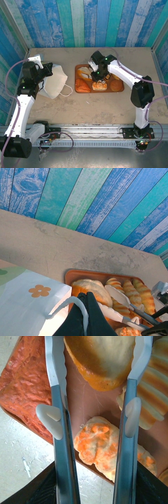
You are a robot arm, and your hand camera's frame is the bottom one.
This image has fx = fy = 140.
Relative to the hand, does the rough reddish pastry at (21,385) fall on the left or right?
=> Left.
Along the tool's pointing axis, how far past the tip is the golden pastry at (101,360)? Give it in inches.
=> Roughly 3 inches.
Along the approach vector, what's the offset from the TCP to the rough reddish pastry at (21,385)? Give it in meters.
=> Roughly 0.08 meters.
